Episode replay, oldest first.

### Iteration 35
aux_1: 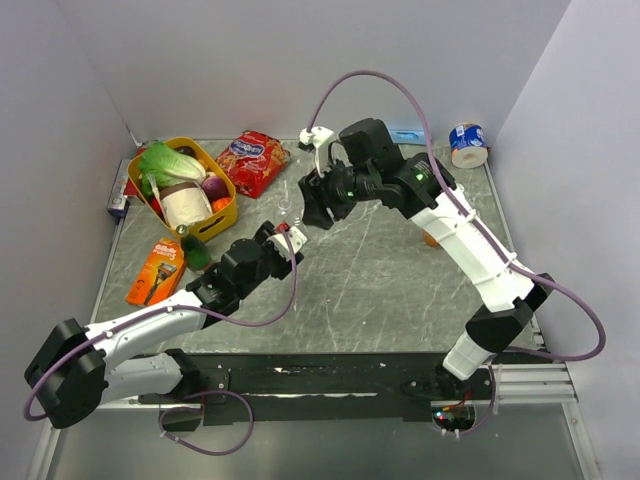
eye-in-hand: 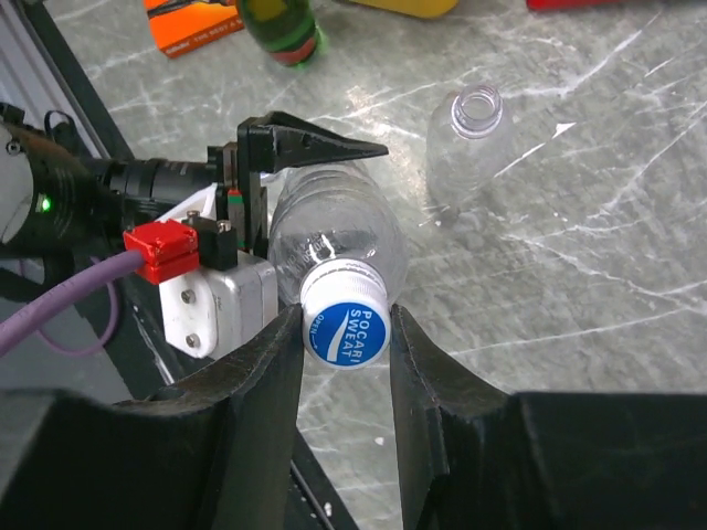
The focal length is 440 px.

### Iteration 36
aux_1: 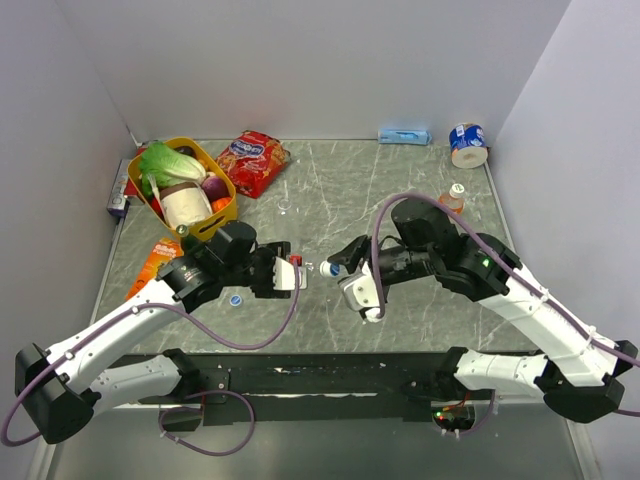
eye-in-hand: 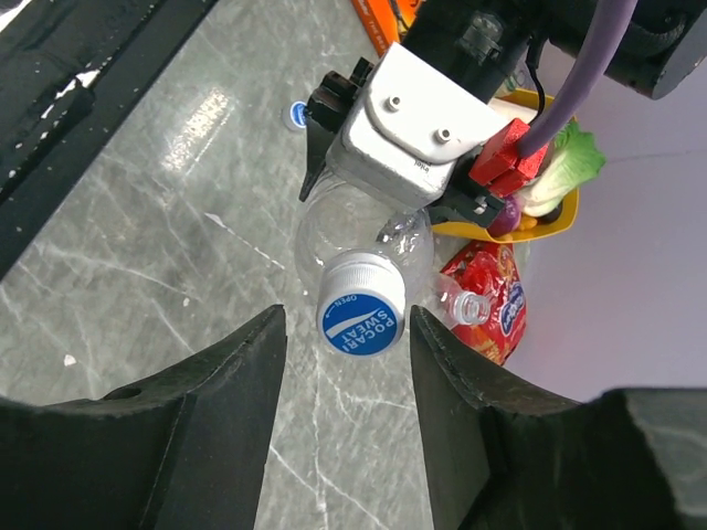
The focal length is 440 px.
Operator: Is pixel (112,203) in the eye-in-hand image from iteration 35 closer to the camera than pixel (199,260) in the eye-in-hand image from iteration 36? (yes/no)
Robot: Yes.
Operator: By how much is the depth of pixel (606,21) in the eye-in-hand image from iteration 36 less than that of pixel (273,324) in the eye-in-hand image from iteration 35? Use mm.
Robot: 36 mm.
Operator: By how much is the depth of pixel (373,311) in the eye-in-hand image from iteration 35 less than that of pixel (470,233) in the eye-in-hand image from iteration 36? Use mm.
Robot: 455 mm.
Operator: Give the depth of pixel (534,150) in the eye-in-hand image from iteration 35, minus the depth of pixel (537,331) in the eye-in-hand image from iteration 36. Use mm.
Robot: -360 mm.
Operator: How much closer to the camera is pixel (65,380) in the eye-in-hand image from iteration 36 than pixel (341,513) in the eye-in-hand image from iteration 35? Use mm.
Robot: 115 mm.
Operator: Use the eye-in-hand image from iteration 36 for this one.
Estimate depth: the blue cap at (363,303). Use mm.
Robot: 142 mm.
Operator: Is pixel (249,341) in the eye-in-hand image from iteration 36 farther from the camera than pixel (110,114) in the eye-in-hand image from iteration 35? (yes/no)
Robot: No.
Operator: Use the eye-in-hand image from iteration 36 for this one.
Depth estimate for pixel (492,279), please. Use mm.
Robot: 713 mm.
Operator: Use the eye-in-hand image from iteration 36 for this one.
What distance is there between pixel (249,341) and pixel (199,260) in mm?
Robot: 353 mm.
